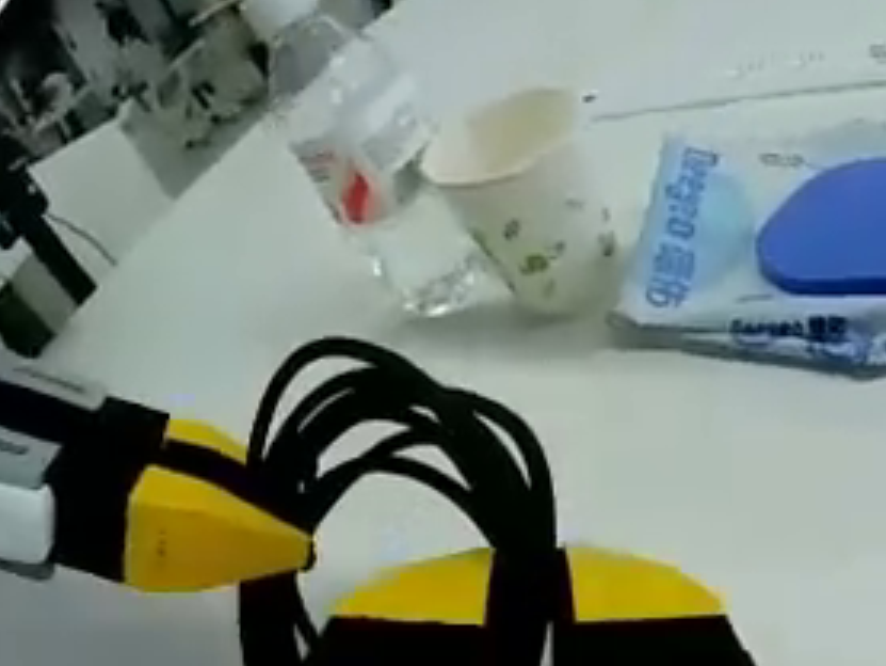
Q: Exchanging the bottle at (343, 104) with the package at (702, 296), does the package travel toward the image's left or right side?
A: Left
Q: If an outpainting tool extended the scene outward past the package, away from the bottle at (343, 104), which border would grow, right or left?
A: Right
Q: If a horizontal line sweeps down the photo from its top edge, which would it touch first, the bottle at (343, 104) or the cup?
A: The bottle
